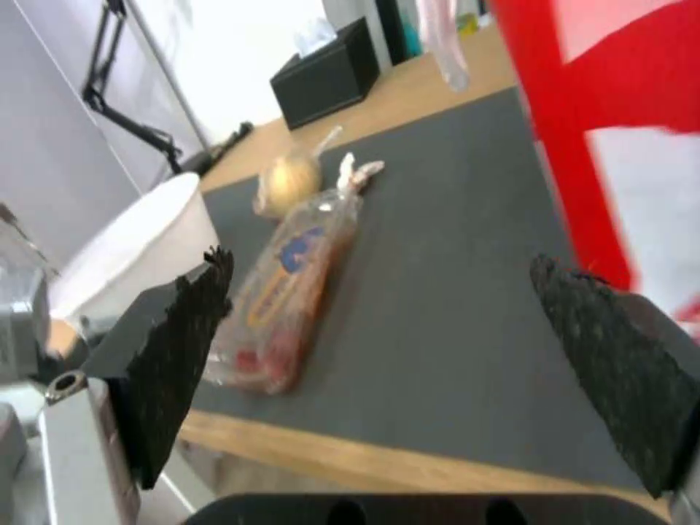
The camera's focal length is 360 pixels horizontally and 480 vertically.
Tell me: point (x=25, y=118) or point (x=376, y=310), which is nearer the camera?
Going with point (x=376, y=310).
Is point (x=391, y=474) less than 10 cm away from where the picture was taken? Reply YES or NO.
NO
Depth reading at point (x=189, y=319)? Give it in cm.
Somewhere near 9.5 cm.
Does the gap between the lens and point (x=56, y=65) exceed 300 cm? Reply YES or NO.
NO
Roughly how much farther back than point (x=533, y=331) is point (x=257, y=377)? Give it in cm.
6.1 cm more distance.
